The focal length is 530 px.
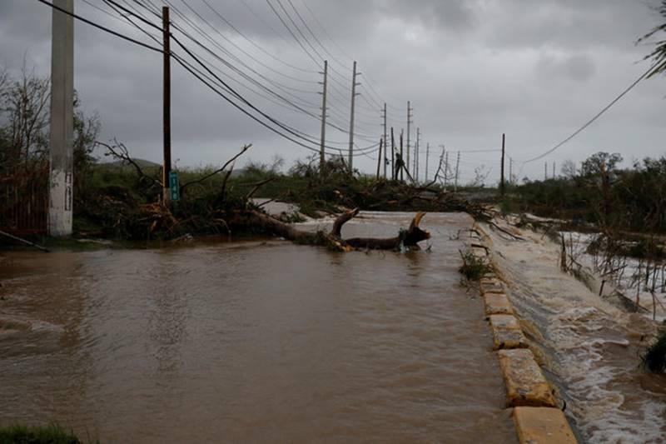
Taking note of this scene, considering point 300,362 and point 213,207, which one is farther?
point 213,207

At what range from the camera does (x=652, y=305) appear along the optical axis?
28.5 ft

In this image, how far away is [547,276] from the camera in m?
10.3

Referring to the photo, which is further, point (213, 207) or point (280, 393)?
point (213, 207)

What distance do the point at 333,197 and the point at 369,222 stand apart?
3.42 m

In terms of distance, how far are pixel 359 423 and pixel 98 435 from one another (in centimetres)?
136

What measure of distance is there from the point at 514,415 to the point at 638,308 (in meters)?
6.47

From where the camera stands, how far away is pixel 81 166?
14789 mm

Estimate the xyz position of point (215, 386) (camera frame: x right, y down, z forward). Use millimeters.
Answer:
(-758, 1055, 3422)

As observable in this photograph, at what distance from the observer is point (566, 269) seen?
10531 mm

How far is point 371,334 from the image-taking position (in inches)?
184

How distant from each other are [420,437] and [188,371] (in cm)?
170

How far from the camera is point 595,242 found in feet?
37.8

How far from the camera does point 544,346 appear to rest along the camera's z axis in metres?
5.50

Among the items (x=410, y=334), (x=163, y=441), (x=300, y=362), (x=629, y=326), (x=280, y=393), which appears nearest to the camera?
(x=163, y=441)

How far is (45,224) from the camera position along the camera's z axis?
10.7 meters

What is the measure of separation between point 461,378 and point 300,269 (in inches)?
188

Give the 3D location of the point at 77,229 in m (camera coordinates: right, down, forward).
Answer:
(-5.51, 0.16, 11.45)

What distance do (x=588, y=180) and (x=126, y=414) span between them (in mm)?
14534

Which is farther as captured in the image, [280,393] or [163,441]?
[280,393]

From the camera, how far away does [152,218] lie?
12.0 m

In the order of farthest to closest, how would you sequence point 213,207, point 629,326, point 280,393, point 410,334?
point 213,207 > point 629,326 > point 410,334 > point 280,393

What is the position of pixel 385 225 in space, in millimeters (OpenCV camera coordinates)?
(1649, 106, 16859)
